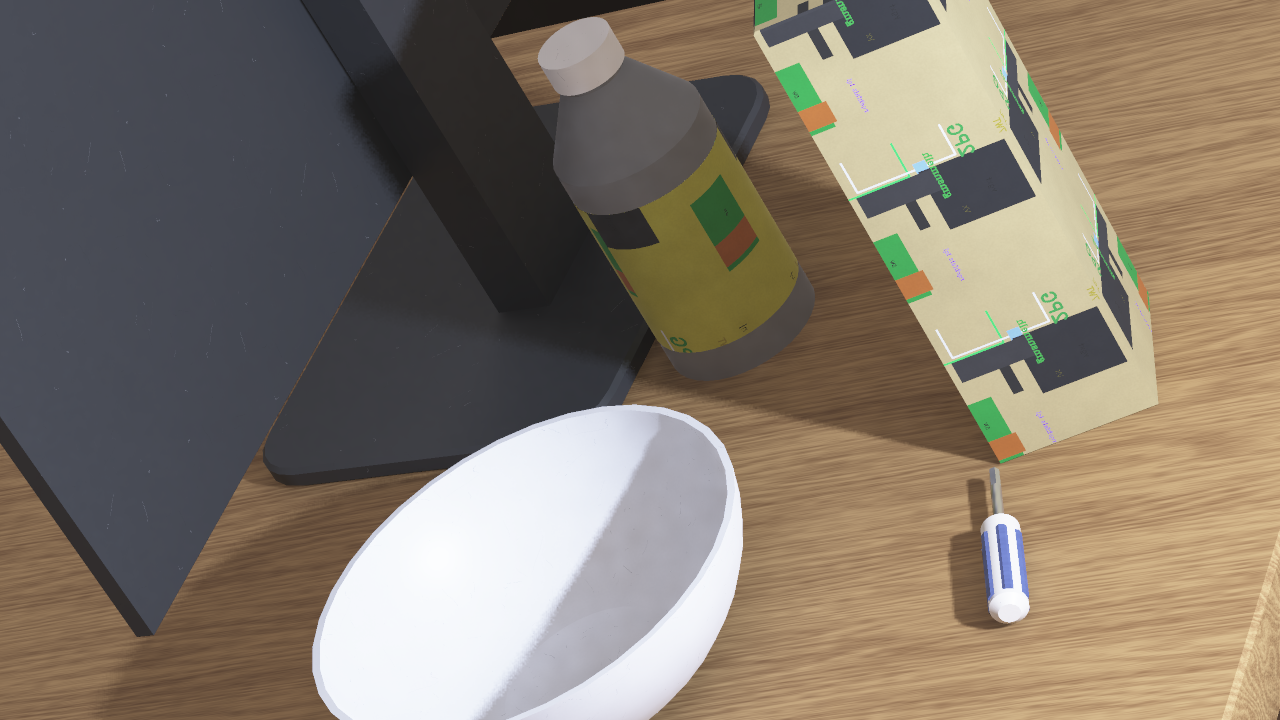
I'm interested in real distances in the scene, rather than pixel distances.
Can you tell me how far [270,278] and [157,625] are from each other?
0.155 m

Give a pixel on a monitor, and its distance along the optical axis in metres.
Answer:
(248, 241), 2.141 metres

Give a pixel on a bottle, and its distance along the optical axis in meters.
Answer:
[672,207], 2.131 meters

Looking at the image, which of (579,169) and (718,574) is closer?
(718,574)

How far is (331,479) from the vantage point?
7.373ft

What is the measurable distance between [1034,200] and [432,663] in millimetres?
293

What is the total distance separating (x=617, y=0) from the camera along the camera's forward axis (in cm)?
349.7

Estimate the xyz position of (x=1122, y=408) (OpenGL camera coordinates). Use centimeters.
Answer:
(17.3, -1.7, -203.5)

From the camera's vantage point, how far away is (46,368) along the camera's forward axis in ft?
6.676

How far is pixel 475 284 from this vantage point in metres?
2.295

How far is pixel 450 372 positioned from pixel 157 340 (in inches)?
7.62

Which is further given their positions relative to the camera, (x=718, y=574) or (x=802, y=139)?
(x=802, y=139)

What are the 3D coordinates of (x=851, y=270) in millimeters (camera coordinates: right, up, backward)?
(82, 35, -2193)

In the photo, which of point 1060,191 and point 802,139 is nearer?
point 1060,191

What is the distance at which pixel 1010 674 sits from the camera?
1.956 meters

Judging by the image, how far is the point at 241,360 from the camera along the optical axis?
213.0 cm

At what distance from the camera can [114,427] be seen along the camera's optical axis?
2.063 metres

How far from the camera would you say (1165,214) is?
2.123 m

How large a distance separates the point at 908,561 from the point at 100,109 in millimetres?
339
